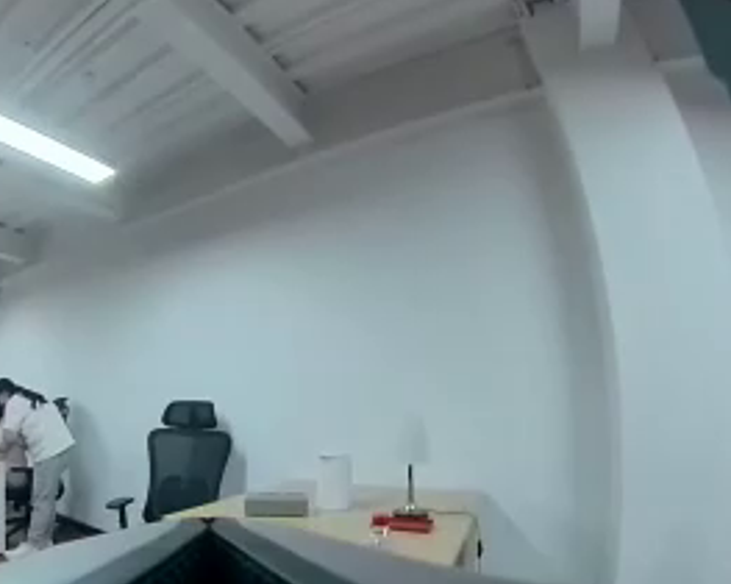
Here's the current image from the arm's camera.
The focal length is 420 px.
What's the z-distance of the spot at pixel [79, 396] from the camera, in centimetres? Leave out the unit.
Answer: 272.5
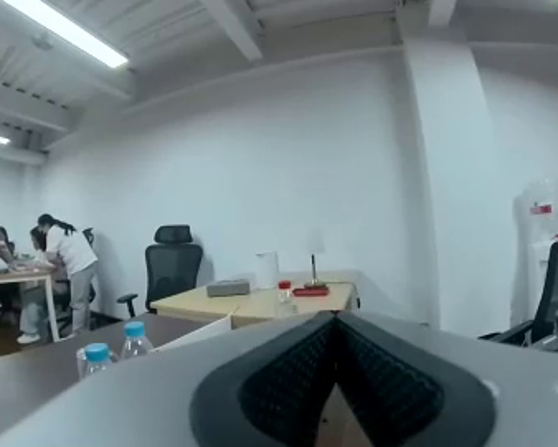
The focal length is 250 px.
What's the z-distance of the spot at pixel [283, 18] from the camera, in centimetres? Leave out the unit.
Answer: 179.8
